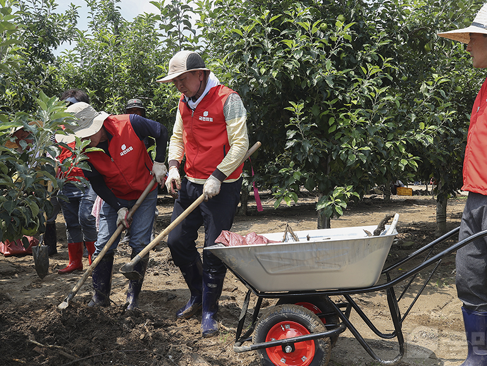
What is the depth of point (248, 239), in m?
2.60
